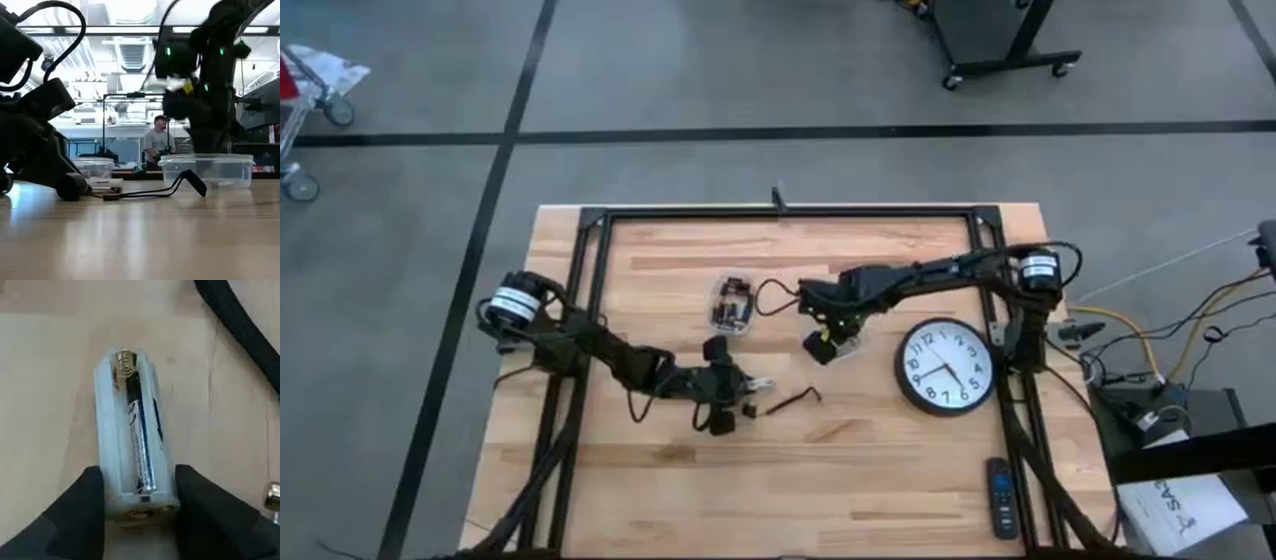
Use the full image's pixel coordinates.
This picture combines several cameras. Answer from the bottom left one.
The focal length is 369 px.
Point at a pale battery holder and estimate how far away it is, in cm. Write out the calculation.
Pixel: (136, 438)
Opposite edges: (98, 439), (162, 431)
Span in the image = √((162 − 98)² + (439 − 431)²) = 64 px
Actual span ≈ 1.9 cm
Depth = focal length × actual span ÷ span in the image = 369 × 1.9 ÷ 64 = 11.0 cm
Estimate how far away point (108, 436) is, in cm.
10.6
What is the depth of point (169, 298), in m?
0.156
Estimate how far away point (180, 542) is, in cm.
9.5
